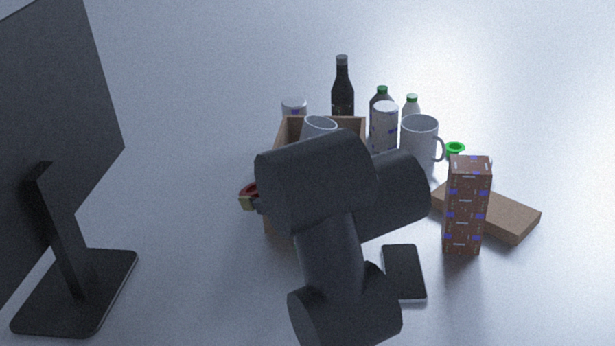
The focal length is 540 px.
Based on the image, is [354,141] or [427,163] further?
[427,163]

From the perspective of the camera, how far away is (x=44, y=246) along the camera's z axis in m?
0.919

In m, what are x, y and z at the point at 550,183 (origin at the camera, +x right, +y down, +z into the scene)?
(0.553, 0.024, 1.231)

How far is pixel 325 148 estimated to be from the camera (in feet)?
2.067

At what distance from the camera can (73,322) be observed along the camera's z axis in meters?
0.958

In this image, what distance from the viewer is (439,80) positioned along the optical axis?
5.576 feet

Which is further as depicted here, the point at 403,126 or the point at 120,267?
the point at 403,126

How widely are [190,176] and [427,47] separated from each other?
1.039m

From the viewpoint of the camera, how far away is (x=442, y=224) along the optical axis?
108.5 centimetres

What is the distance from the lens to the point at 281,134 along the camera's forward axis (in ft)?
4.096

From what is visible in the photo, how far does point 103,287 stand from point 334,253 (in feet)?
1.882

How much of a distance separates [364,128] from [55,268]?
71.4cm

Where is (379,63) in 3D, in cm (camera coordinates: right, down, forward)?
(24.6, -37.1, 183.3)

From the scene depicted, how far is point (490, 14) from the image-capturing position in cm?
216.8

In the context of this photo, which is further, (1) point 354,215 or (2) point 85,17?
(2) point 85,17

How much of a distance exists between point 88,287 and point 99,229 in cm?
19.8

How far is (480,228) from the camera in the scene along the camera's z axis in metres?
1.015
